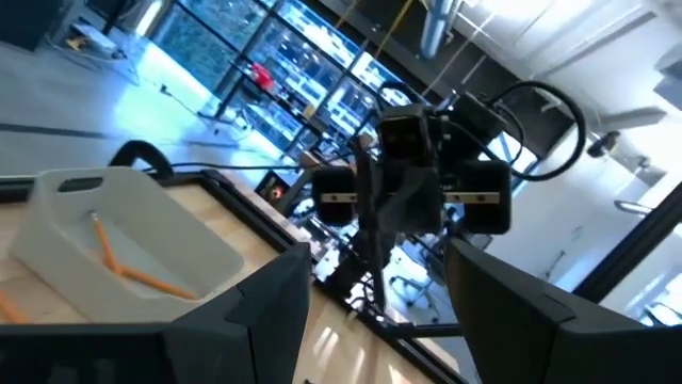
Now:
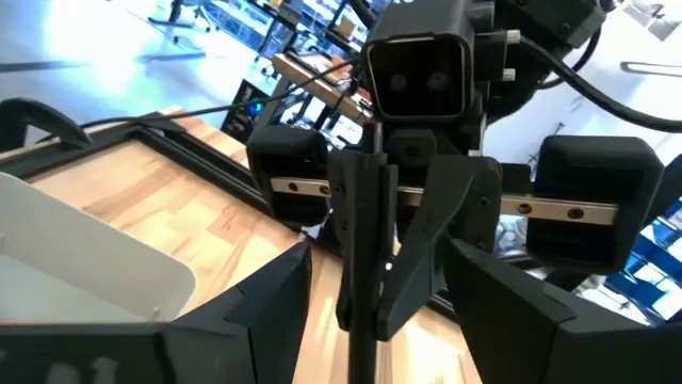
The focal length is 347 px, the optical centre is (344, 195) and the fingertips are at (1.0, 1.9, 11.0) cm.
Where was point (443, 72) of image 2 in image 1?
[413, 133]
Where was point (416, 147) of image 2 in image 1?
[402, 166]
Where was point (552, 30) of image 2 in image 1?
[478, 129]
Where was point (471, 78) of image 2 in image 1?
[427, 136]
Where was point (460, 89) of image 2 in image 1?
[422, 140]
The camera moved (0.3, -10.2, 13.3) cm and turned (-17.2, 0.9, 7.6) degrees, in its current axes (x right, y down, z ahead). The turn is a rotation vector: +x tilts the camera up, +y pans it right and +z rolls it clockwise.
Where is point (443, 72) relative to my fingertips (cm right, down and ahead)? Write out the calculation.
Same point in image 1: (413, 133)
Lens distortion: small
Without the rotation = (413, 133) rotated by (17.2, -0.9, -7.6) degrees = (398, 7)
Disparity in y = 7 − 72 = -65 px
Pixels from centre = 7 − 195 = -188 px
Depth = (focal length × move down − pixels from centre × move ahead) ÷ disparity = (347 × (-10.2) − (-188) × 13.3) ÷ (-65) = (-3539.4 − (-2500.4)) ÷ (-65) = -1039 ÷ (-65) = 16.0 cm
Right of the camera = (x − centre x) × depth ÷ focal length = (443 − 344) × 16.0 ÷ 347 = 4.6 cm
Down from the camera = (y − centre y) × depth ÷ focal length = (72 − 195) × 16.0 ÷ 347 = -5.7 cm
From the fingertips = (right, down, depth) − fingertips = (4.6, -5.7, 16.0) − (1.0, 1.9, 11.0) = (3.6, -7.6, 5.0) cm
Between the fingers? no
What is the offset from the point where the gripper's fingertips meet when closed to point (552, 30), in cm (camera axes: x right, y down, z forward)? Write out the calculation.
Same point in image 1: (478, 129)
Lens distortion: small
Without the rotation = (478, 129) rotated by (17.2, -0.9, -7.6) degrees = (469, -8)
Disparity in x = 469 − 552 = -83 px
Pixels from centre = 469 − 344 = 125 px
Depth = (focal length × move right − pixels from centre × move ahead) ÷ disparity = (347 × 0.3 − 125 × 13.3) ÷ (-83) = (104.1 − 1662.5) ÷ (-83) = -1558.4 ÷ (-83) = 18.8 cm
Right of the camera ≈ 11.4 cm
Down from the camera ≈ -9.1 cm
From the fingertips = (right, down, depth) − fingertips = (11.4, -9.1, 18.8) − (1.0, 1.9, 11.0) = (10.4, -11.0, 7.8) cm
Between the fingers? no
